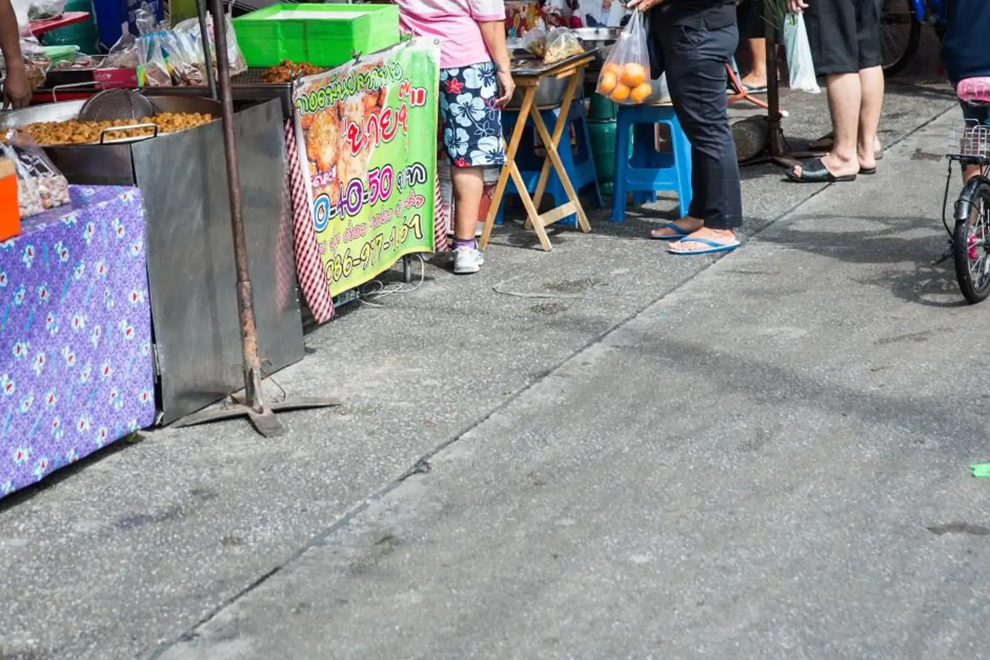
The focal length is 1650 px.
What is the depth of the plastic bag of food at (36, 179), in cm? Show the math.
Opposite edges: (16, 129), (37, 214)
Physical span ~ 28.3 cm
Span in pixels = sqrt((37 - 16)**2 + (214 - 129)**2) = 88 px
Depth = focal length * physical span / span in pixels = 1650 * 28.3 / 88 = 530.6 cm
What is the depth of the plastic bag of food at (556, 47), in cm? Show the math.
Opposite edges: (522, 45), (582, 45)
Physical span ~ 28.1 cm
Span in pixels = 582 - 522 = 60 px
Depth = focal length * physical span / span in pixels = 1650 * 28.1 / 60 = 772.8 cm
